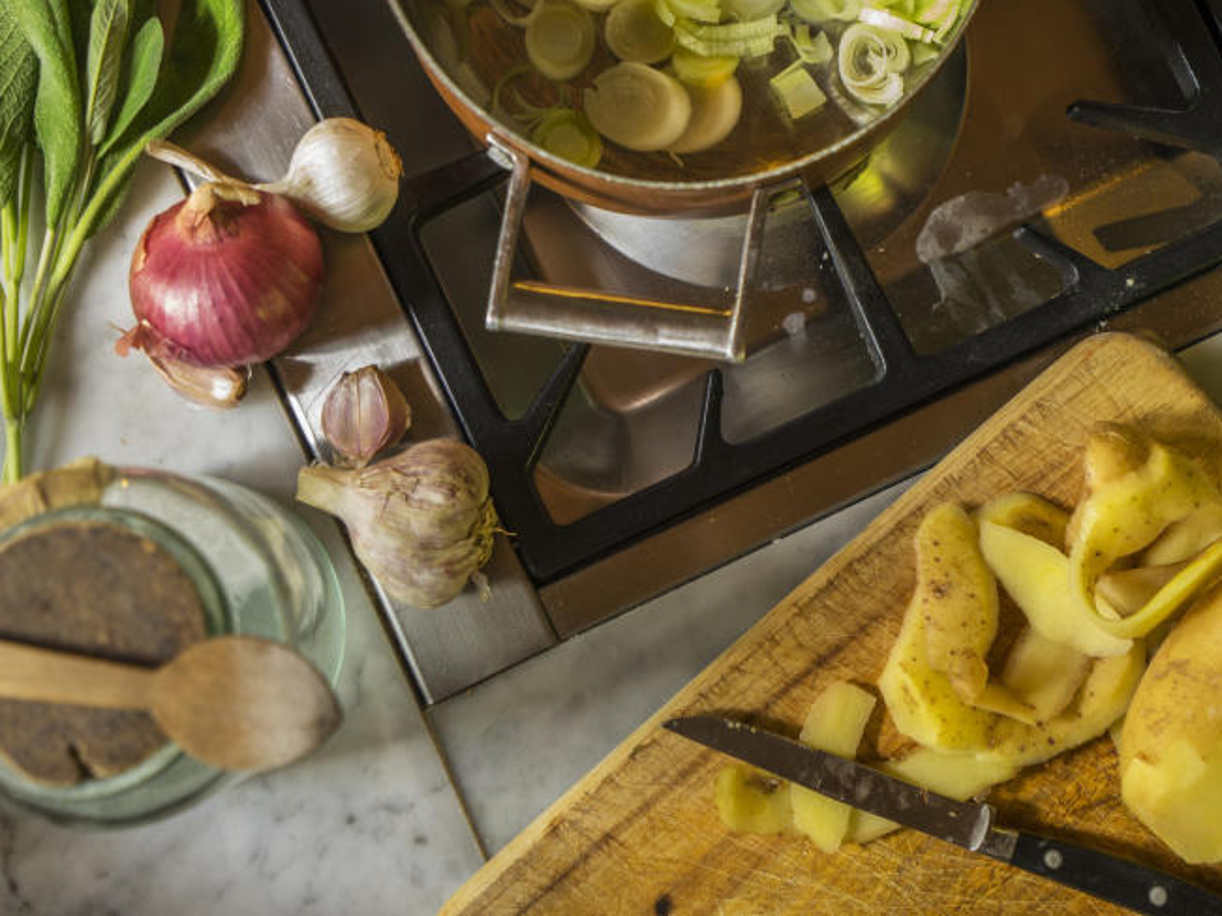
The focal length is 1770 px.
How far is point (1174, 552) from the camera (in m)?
0.606
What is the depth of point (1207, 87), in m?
0.614
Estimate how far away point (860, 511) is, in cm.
63.4
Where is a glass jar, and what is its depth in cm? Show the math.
Location: (233, 595)
Edges: (0, 794), (286, 513)
Apparent span = √((286 - 0)² + (794 - 513)²) = 401 px
Physical span ≈ 12.4 cm
Depth = focal length × physical span / apparent span = 1770 × 12.4 / 401 = 54.7 cm
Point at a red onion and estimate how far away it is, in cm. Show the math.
Location: (226, 274)
Edges: (134, 303), (320, 246)
Apparent span = √((320 - 134)² + (303 - 246)²) = 195 px
Physical span ≈ 6.4 cm
Depth = focal length × physical span / apparent span = 1770 × 6.4 / 195 = 58.1 cm
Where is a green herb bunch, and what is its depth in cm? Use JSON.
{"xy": [47, 81], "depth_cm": 59.7}
